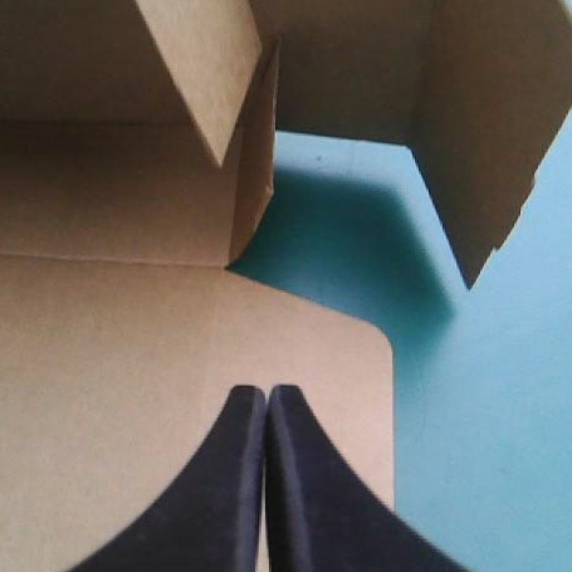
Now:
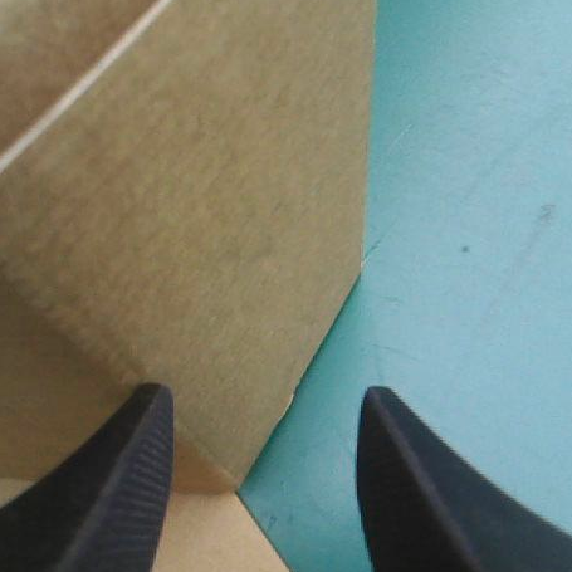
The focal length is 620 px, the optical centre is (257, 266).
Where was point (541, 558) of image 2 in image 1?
on the gripper
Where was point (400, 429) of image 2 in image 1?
on the gripper
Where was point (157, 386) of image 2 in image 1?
on the gripper
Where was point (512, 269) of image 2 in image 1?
[347, 156]
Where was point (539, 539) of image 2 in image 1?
on the gripper
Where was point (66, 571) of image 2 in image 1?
on the gripper
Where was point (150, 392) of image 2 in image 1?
on the gripper
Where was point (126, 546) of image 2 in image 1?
on the gripper
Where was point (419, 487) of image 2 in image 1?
on the gripper
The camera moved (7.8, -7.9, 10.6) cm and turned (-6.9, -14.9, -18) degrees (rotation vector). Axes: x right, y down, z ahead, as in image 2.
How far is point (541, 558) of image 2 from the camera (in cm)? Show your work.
In image 1: it moves with the camera, so can't triangulate
Depth ≈ 6.7 cm
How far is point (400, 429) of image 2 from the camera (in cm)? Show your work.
In image 1: it moves with the camera, so can't triangulate
Depth ≈ 9.9 cm
